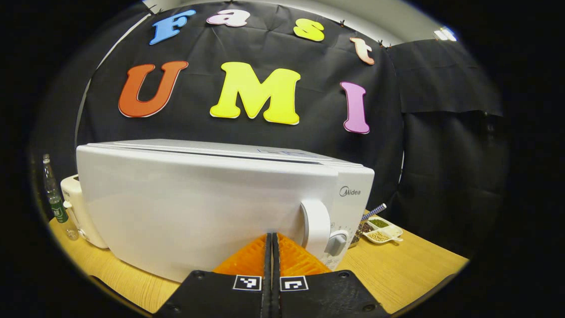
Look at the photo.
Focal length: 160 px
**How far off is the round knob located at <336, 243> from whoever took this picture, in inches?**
6.3

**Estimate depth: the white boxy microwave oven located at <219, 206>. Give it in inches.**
4.6

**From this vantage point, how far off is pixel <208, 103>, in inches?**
20.1

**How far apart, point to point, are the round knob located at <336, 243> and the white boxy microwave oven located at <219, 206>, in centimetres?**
14.4

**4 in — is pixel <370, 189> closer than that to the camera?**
No

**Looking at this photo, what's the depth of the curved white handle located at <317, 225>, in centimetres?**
11.6

